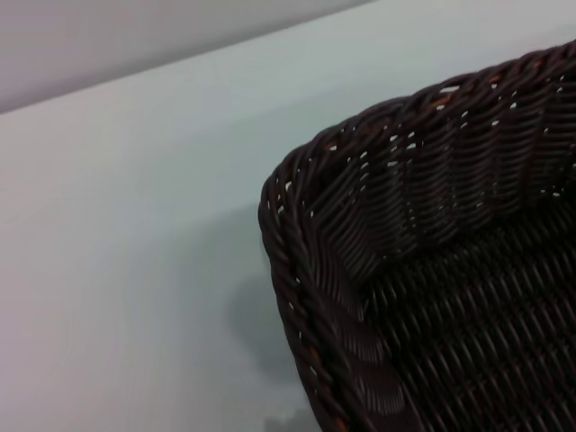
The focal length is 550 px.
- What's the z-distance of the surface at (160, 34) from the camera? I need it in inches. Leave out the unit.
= 15.9
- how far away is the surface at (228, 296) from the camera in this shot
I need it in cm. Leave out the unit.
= 31.2
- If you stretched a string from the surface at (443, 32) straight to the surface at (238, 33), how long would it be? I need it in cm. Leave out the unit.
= 15.2
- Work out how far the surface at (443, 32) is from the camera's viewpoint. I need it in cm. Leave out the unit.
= 38.9
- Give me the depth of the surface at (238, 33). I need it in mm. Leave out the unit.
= 424
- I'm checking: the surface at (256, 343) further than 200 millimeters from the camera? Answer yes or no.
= Yes
